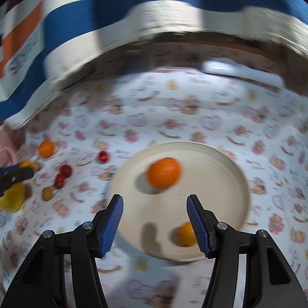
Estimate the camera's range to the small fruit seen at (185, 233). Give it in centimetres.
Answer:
13.4 centimetres.
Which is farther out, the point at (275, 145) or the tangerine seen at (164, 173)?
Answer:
The point at (275, 145).
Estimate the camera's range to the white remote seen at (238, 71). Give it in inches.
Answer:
6.6 inches.
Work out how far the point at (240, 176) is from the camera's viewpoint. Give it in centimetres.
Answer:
18.7 centimetres.
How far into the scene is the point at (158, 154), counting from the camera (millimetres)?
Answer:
253 millimetres.
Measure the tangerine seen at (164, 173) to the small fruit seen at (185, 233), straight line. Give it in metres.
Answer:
0.079 metres.
